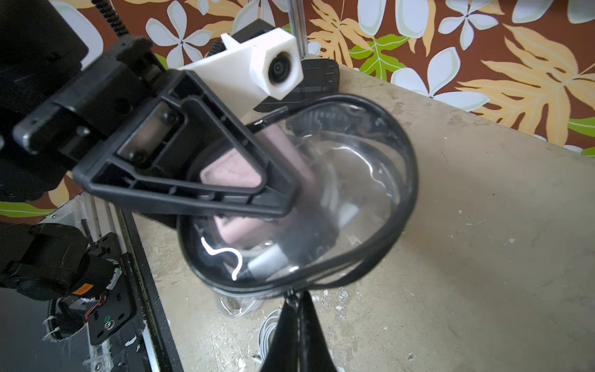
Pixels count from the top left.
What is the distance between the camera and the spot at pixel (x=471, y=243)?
approx. 32.3 cm
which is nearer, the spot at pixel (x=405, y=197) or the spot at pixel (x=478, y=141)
the spot at pixel (x=405, y=197)
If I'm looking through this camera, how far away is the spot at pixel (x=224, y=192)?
approx. 7.9 cm
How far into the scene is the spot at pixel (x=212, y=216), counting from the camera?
approx. 8.7 cm
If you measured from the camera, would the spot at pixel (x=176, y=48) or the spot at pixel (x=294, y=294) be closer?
the spot at pixel (x=294, y=294)
